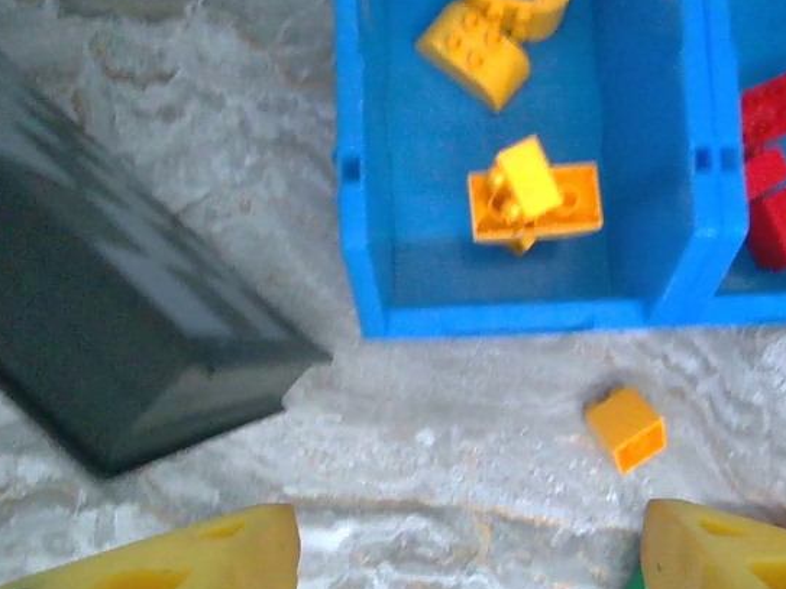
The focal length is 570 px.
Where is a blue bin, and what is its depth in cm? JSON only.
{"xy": [615, 94], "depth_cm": 31.3}
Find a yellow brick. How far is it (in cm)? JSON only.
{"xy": [628, 429], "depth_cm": 30.6}
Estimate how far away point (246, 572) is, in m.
0.074
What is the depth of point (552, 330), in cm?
28.9
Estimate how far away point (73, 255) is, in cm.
15.3
